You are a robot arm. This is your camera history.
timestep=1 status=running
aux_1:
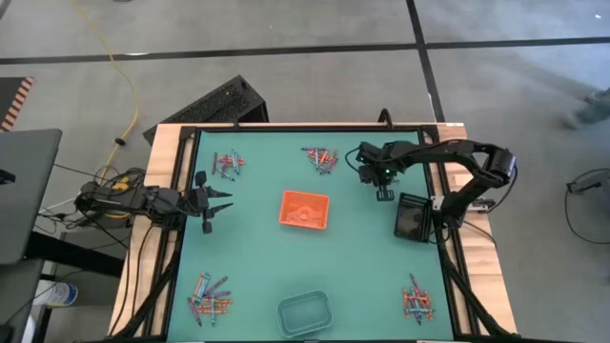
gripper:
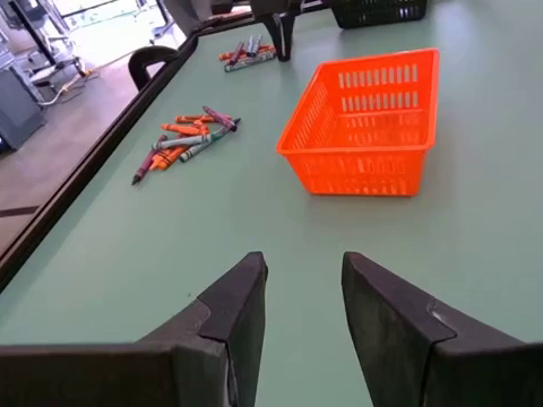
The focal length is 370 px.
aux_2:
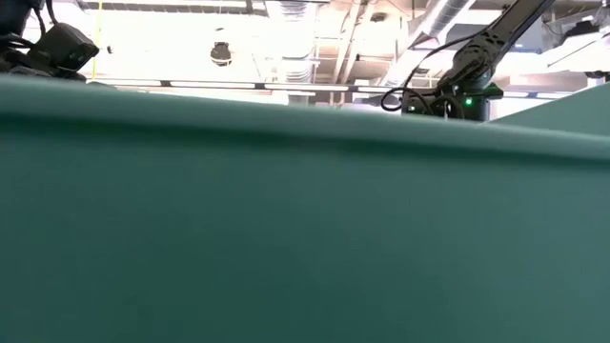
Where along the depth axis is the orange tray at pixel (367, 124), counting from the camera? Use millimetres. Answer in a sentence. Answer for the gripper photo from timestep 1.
Along the camera's viewing axis, the orange tray at pixel (367, 124) is 377mm out.
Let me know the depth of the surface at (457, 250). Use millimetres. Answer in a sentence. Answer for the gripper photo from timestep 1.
The estimated depth of the surface at (457, 250) from the camera is 242mm.
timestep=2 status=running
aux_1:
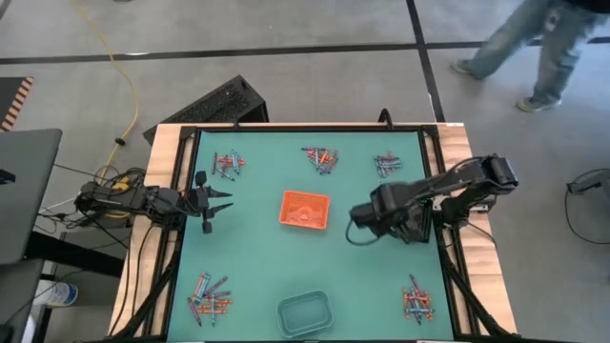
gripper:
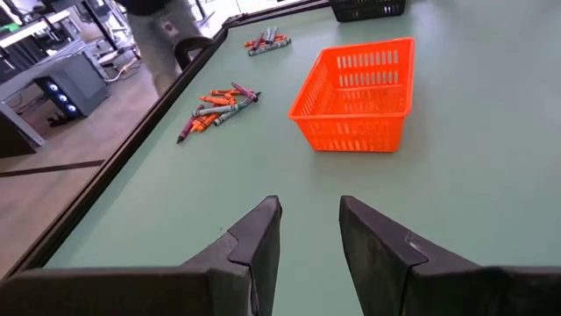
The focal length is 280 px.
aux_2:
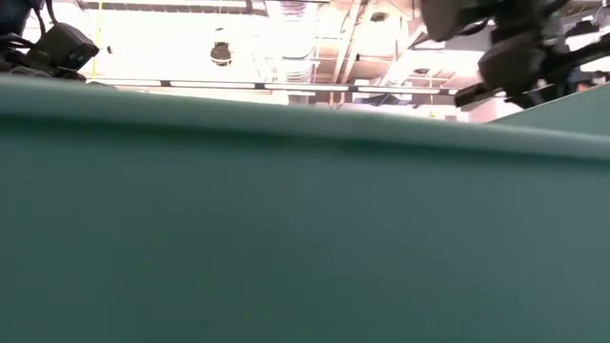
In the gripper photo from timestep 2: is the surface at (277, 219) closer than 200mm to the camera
yes
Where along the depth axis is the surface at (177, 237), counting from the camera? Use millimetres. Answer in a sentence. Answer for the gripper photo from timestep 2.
The surface at (177, 237) has a depth from the camera of 294mm.
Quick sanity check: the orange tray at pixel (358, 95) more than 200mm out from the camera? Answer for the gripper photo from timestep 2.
yes
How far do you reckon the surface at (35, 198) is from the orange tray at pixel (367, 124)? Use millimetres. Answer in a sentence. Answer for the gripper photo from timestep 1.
Between the surface at (35, 198) and the orange tray at pixel (367, 124), the distance is 2276mm.
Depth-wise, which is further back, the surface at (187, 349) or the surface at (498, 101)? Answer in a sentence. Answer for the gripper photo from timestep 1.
Seen from the camera, of the surface at (187, 349) and the surface at (498, 101) the further one is the surface at (498, 101).
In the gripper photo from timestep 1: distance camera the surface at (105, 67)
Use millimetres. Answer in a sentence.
In camera coordinates, the surface at (105, 67) has a depth of 3592mm.
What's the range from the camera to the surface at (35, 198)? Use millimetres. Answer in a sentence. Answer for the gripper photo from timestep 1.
Seen from the camera, the surface at (35, 198) lies at a depth of 2111mm.
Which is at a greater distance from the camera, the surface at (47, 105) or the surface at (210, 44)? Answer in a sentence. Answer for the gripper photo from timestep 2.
Comparing the surface at (47, 105) with the surface at (210, 44), the object at greater depth is the surface at (47, 105).
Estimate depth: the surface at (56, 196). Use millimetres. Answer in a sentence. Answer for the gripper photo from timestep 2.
In camera coordinates, the surface at (56, 196) has a depth of 1872mm.
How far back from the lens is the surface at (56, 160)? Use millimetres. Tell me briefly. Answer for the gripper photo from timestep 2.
The surface at (56, 160) lies at roughly 2276mm from the camera.
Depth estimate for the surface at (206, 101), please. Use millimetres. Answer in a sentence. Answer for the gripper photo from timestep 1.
Relative to the camera, the surface at (206, 101) sits at a depth of 548mm.
